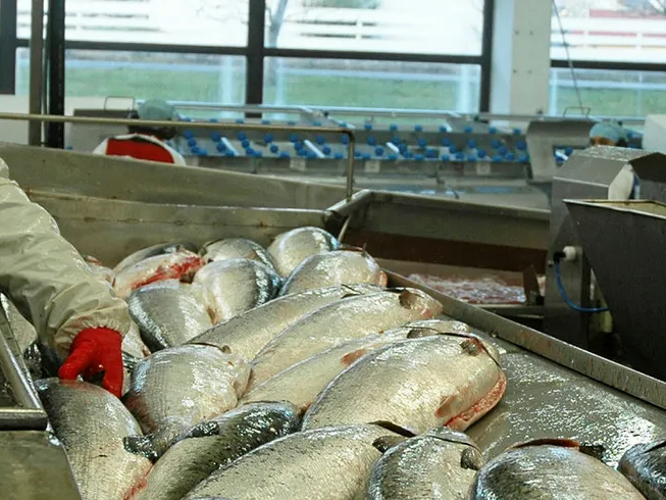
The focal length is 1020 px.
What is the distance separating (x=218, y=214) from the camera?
3.43m

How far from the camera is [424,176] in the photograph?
7394mm

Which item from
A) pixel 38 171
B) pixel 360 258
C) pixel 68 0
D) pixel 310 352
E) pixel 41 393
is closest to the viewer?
pixel 41 393

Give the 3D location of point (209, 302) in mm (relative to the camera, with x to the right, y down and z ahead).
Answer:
(-326, 139, 2677)

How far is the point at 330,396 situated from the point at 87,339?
0.48 meters

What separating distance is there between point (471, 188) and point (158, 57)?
3.81 metres

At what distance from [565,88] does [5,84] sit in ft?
18.3

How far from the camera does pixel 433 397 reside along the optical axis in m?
1.78

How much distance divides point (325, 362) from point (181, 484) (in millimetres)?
579

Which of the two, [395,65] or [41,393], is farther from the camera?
[395,65]

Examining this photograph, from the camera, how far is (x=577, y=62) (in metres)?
10.5

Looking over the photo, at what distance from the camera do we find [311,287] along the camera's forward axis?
2700mm

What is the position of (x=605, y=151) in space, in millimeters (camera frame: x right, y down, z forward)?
(1107, -401, 4219)

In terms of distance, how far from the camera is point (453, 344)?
193cm

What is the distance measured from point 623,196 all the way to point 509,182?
10.6 ft

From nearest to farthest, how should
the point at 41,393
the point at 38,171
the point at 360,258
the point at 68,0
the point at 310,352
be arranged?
the point at 41,393, the point at 310,352, the point at 360,258, the point at 38,171, the point at 68,0

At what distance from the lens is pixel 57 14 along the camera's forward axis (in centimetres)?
564

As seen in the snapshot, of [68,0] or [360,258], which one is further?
[68,0]

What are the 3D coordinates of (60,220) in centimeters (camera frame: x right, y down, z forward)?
(-91, -10, 337)

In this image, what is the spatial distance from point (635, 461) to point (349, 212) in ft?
8.13

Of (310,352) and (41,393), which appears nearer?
(41,393)

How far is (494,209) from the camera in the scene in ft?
14.5

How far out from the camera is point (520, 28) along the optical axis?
9711mm
